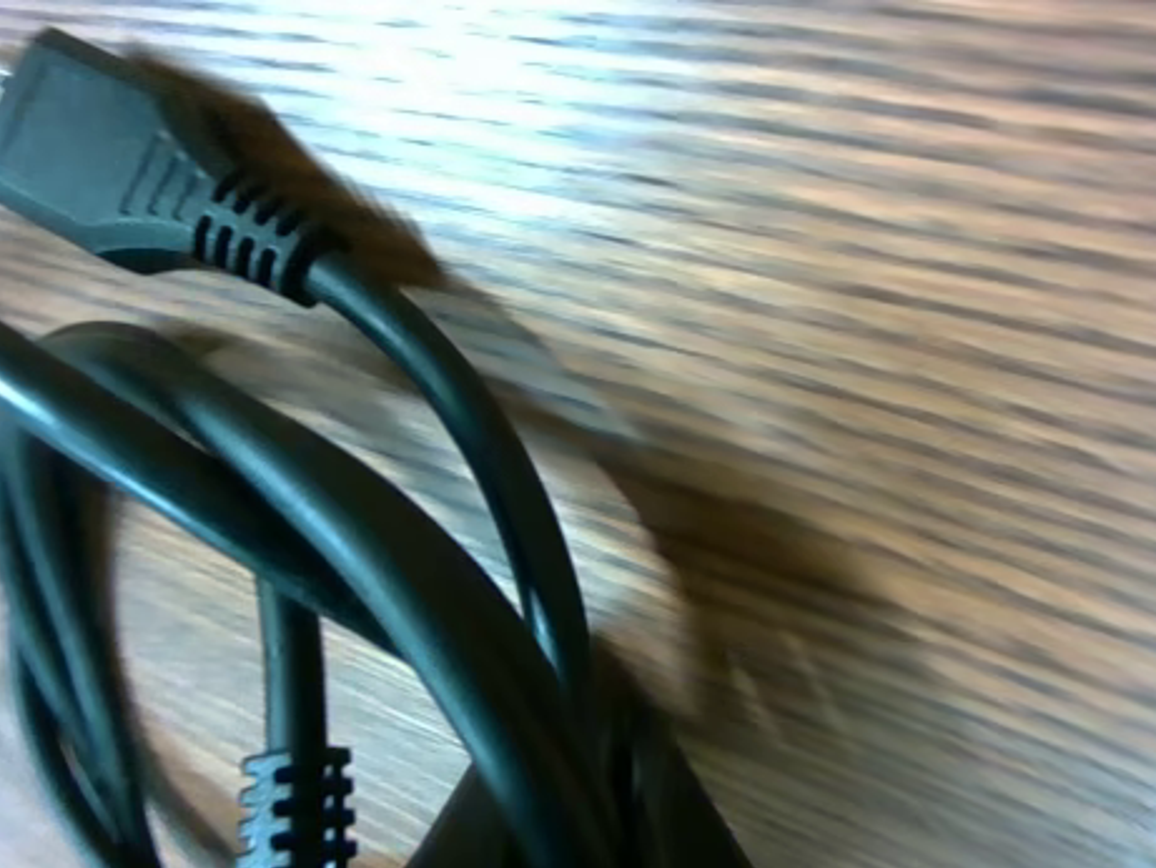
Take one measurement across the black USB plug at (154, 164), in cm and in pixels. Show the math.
Real size ≈ 2.0 cm
Edges: (106, 257), (190, 97)
Apparent size = √((190 - 106)² + (257 - 97)²) = 181 px
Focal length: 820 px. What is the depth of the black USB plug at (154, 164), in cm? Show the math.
Distance = focal length × real size / apparent size = 820 × 2.0 / 181 = 9.1 cm
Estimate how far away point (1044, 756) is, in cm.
7.5
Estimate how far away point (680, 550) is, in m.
0.085
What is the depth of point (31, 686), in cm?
13.8
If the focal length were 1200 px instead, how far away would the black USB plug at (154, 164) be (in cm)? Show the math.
Distance = focal length × real size / apparent size = 1200 × 2.0 / 181 = 13.3 cm
